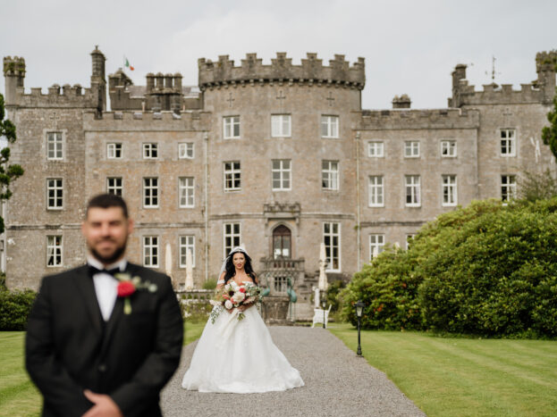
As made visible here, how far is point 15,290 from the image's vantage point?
96.2 ft

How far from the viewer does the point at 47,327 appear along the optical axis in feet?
14.8

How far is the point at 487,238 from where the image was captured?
895 inches

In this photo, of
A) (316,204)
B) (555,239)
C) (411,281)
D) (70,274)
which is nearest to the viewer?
(70,274)

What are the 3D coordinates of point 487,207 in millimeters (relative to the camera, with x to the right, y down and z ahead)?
(6830, -29, 29054)

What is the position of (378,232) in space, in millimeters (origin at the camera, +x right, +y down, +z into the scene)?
(5081, 1224, 45241)

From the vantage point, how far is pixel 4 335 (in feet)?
79.6

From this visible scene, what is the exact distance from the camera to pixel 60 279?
4604 millimetres

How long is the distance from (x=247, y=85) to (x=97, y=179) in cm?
903

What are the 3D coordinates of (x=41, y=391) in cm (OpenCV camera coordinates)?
(-115, 89, 435)

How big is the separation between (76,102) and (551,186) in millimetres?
26118

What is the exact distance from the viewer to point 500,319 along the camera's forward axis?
866 inches

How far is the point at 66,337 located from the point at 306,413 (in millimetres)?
6134

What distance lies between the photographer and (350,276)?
4402 cm

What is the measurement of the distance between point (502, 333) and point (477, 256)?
2.04 meters

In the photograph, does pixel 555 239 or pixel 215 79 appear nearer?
pixel 555 239

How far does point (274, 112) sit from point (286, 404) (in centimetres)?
3446

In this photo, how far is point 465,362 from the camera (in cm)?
1592

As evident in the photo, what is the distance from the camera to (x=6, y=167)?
45.6 meters

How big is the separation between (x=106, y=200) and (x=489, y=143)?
43147 mm

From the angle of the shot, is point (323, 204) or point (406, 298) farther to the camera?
point (323, 204)

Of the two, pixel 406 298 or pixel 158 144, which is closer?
pixel 406 298

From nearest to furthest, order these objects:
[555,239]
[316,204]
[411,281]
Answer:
1. [555,239]
2. [411,281]
3. [316,204]
